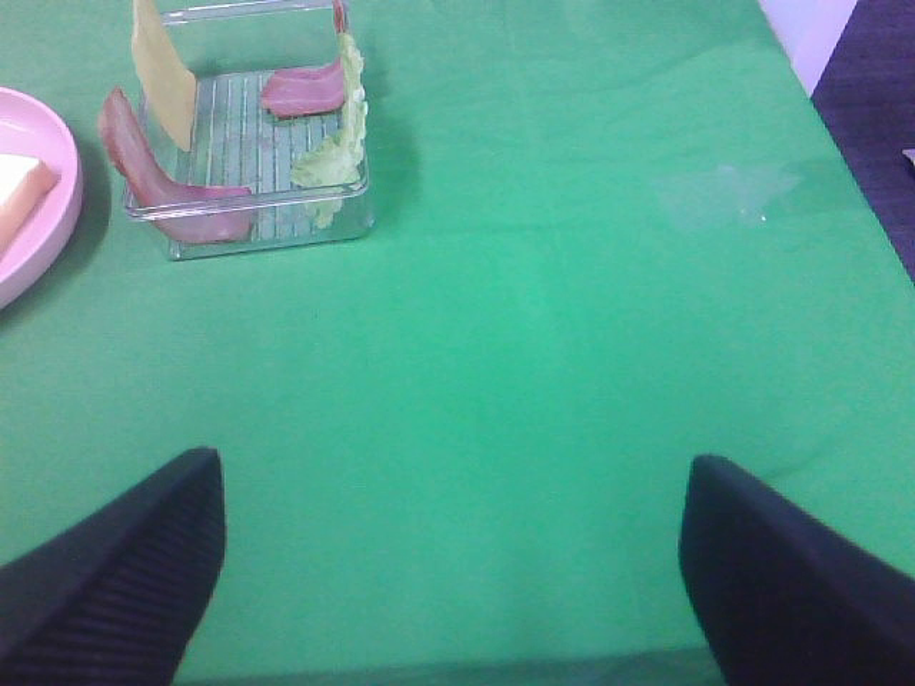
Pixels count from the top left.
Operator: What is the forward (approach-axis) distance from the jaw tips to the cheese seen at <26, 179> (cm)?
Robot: 33.0 centimeters
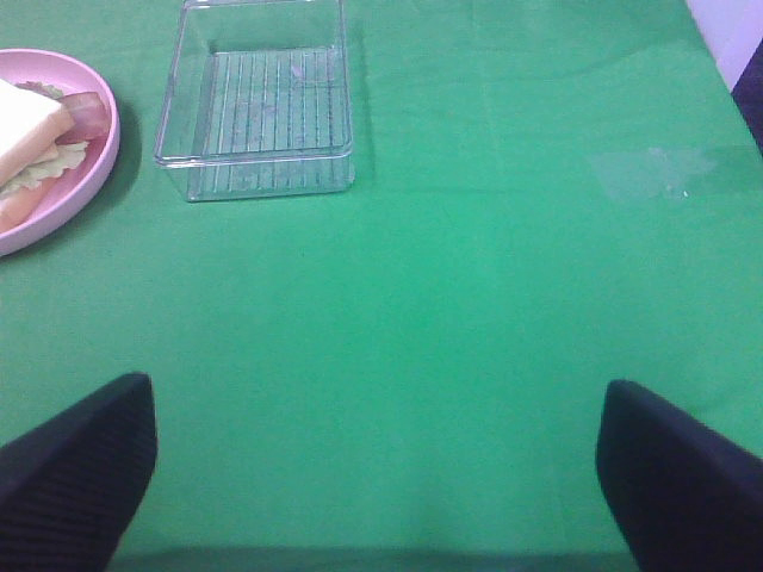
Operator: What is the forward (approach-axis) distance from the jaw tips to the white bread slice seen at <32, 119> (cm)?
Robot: 34.8 centimeters
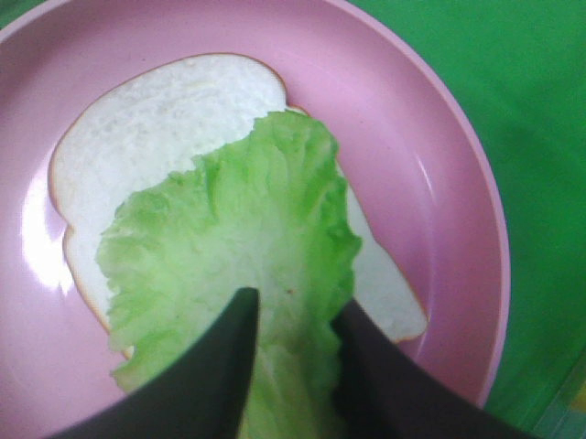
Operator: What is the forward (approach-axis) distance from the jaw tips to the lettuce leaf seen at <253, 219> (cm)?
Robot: 0.6 centimeters
